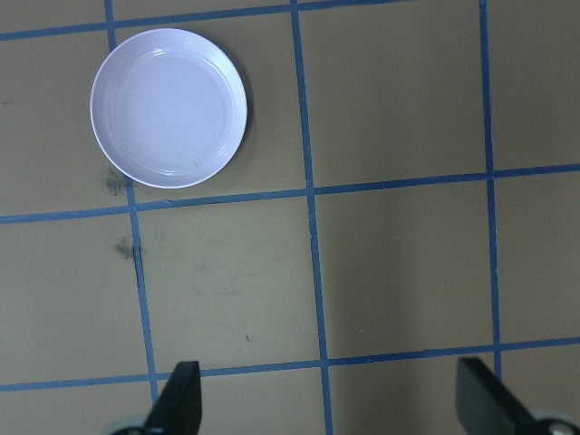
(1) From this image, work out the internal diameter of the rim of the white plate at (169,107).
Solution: 182 mm.
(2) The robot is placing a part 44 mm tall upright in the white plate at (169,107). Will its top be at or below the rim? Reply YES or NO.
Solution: NO.
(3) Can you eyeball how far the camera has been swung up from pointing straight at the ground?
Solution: 5°.
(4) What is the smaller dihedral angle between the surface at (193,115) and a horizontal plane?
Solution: 0°.
